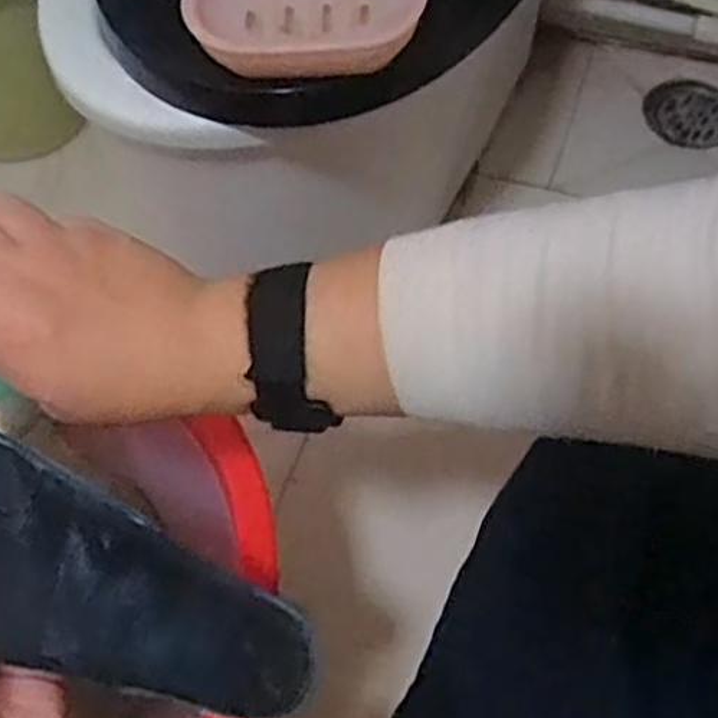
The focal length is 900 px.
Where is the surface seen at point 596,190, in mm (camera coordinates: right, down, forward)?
(300, -213, 1117)

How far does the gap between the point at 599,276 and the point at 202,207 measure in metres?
0.92

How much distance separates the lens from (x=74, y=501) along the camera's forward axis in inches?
14.47

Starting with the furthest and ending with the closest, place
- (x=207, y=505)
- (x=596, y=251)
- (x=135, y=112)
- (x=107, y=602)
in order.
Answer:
(x=135, y=112), (x=207, y=505), (x=107, y=602), (x=596, y=251)

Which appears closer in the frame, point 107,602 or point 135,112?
point 107,602

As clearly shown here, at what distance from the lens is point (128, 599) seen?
1.209 feet

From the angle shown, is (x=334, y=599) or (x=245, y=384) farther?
(x=334, y=599)

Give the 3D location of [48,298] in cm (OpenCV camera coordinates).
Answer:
(-12.5, -2.5, 36.3)

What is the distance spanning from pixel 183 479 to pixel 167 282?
0.629ft

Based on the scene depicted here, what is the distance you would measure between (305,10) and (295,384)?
310 mm

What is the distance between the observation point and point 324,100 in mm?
592

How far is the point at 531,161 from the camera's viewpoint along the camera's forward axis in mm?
1093

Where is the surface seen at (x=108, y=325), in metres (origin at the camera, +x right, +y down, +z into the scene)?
(-0.101, -0.014, 0.363)

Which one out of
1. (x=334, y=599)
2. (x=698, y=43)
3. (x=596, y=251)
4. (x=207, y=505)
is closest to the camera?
(x=596, y=251)

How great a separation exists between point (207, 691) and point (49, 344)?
0.496ft

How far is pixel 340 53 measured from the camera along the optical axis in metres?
0.53

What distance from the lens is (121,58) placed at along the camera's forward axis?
0.61 m

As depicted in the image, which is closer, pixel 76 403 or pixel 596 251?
pixel 596 251

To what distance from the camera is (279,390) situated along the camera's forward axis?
0.36 metres

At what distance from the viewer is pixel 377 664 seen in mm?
818

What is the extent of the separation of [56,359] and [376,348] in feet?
0.41

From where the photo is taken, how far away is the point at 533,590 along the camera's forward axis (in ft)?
1.88

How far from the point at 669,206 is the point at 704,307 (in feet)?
0.16
